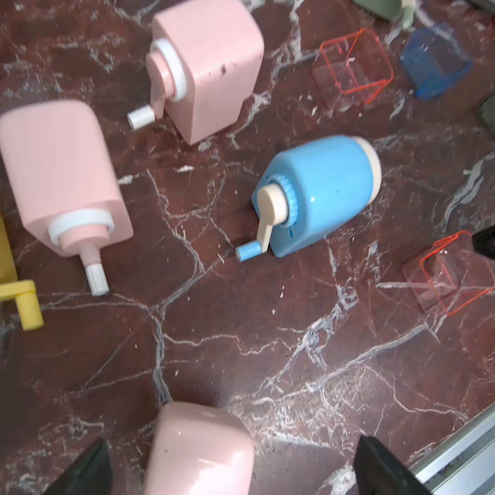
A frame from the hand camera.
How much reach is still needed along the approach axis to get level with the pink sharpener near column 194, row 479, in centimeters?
3.2
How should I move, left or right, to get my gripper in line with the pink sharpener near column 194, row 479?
left
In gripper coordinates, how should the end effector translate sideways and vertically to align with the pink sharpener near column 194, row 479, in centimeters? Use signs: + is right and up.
-2.0, -6.7
